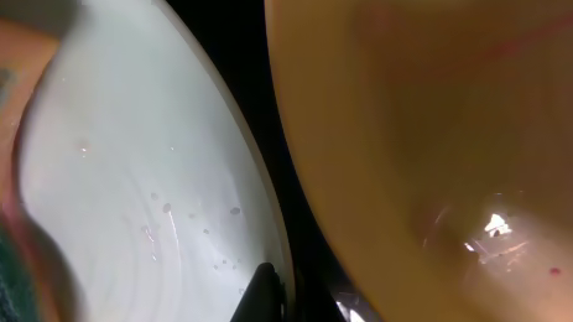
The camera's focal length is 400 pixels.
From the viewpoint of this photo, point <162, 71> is 9.1 centimeters away.
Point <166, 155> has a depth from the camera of 9.7 centimeters.
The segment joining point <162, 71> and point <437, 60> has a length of 5.9 centimeters.
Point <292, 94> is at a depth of 7.9 centimeters.
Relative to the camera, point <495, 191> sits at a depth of 8.4 centimeters.
